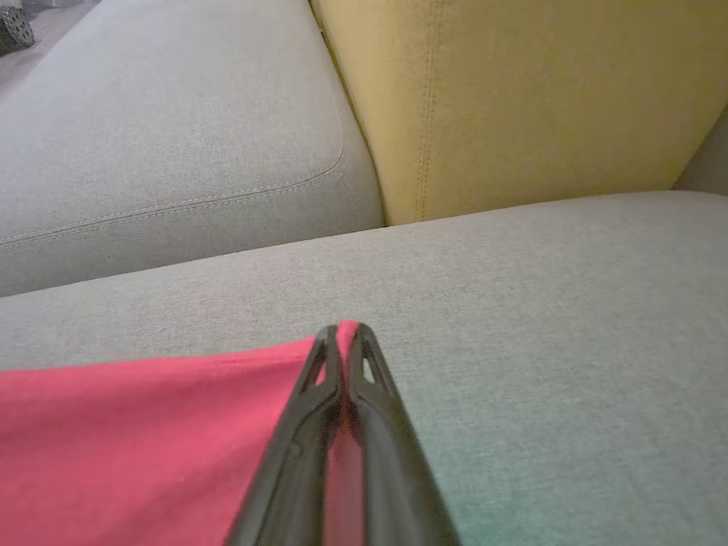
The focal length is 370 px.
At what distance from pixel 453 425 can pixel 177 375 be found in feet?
0.412

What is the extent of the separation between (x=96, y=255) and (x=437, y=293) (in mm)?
338

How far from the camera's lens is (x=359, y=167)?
0.407 m

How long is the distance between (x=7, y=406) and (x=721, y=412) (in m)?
0.325

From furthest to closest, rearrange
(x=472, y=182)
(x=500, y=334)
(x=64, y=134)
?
(x=64, y=134)
(x=472, y=182)
(x=500, y=334)

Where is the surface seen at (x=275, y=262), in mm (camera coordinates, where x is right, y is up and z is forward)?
(-58, 7, 244)

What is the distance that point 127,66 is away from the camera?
51.2 cm

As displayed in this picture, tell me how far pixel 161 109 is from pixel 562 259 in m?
0.434

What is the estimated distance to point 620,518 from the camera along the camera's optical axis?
131 millimetres

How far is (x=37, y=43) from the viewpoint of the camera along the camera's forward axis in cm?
206.8

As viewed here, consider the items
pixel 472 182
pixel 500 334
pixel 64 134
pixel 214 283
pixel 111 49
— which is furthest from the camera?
pixel 111 49

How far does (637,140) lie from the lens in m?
0.338

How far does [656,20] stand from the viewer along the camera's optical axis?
0.266m

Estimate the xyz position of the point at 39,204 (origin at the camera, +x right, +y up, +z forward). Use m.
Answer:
(-0.322, 0.069, 0.350)

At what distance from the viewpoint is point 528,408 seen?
0.160m

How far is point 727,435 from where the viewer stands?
15.1cm

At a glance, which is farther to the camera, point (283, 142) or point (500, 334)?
point (283, 142)

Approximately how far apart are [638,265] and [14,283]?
529 mm

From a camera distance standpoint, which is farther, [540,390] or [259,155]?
[259,155]

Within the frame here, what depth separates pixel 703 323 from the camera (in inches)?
7.56

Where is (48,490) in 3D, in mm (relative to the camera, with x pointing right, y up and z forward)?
(-139, -95, 145)

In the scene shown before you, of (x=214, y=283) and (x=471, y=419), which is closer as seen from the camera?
(x=471, y=419)

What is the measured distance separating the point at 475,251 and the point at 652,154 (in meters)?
0.237
